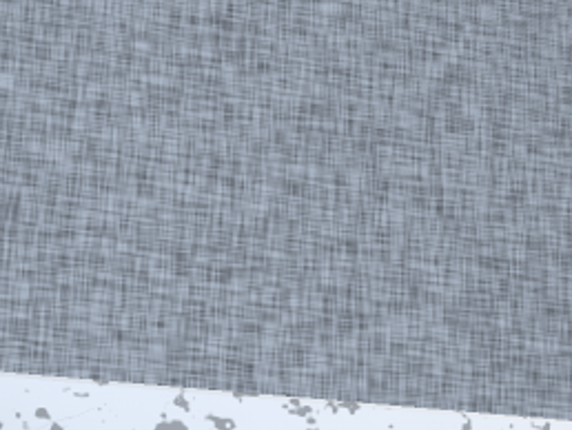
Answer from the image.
Distance of the surface at x=176, y=269 from the lens? [metres] Just the number.
Answer:
1.26
Please report the distance between the lens and the surface at x=127, y=404. [metres] Just the number.
Answer:
0.41
Length of the straight line joining the surface at x=468, y=424 and the surface at x=349, y=80? [metres] Just the number.
Answer:
0.96
Report the depth value at the surface at x=349, y=80. [metres] Just the number.
Answer:
1.38
Which of the surface at x=47, y=136 and the surface at x=468, y=424 is the camera farther from?
Answer:
surface at x=47, y=136
Work out how far the surface at x=360, y=397 is from the camera's viewpoint. [metres] Just the number.
Answer:
1.28
